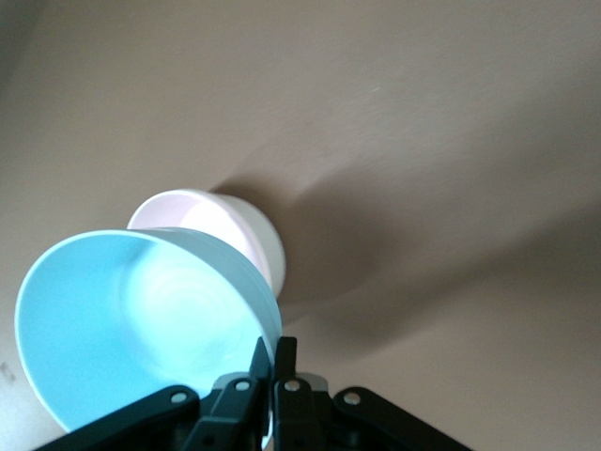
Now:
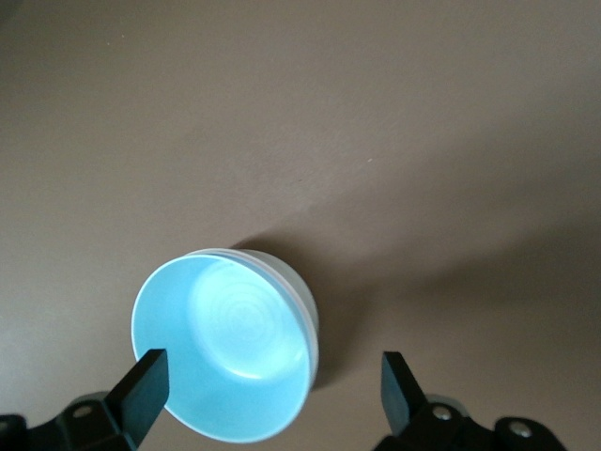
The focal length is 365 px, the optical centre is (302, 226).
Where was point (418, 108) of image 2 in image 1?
[422, 22]
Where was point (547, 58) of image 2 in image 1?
out of view
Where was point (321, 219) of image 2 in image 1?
[336, 160]
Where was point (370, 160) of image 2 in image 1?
[378, 88]
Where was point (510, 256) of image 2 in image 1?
[544, 168]
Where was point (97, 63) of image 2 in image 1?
[113, 45]
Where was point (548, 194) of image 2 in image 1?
[583, 89]
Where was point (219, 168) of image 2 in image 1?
[232, 125]
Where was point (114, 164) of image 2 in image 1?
[140, 140]
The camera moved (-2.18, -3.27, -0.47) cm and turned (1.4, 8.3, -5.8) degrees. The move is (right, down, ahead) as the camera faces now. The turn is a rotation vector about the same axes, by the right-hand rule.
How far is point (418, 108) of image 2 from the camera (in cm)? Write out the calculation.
Same point in image 1: (422, 22)
Lens distortion: small
With the camera's turn undone = (422, 22) rotated by (-1.4, -8.3, 5.8) degrees = (383, 51)
Disparity in y = 51 - 108 = -57 px
Pixels from centre = 51 - 226 = -175 px
Depth = (focal length × move down - pixels from centre × move ahead) / disparity = (365 × (-3.27) - (-175) × (-0.47)) / (-57) = (-1193.55 - 82.25) / (-57) = -1275.8 / (-57) = 22.4 cm
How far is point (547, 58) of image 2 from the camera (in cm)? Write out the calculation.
Same point in image 1: out of view, so can't triangulate
Estimated depth ≈ 19.7 cm
